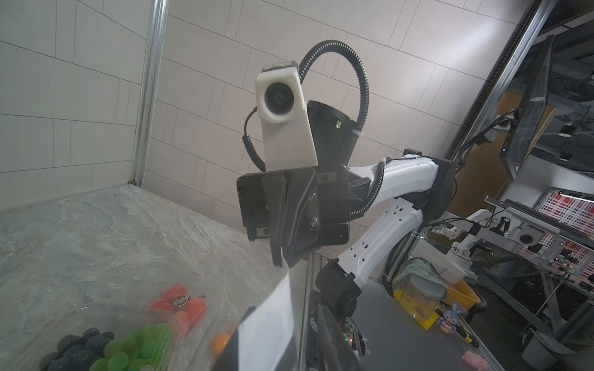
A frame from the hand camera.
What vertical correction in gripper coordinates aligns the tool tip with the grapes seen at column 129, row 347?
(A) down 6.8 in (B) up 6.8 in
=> (A) down 6.8 in
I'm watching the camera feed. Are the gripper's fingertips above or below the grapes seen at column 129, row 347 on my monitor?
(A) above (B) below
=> (A) above
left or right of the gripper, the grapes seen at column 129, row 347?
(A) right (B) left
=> (B) left
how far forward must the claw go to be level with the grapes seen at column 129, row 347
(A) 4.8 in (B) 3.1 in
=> (B) 3.1 in
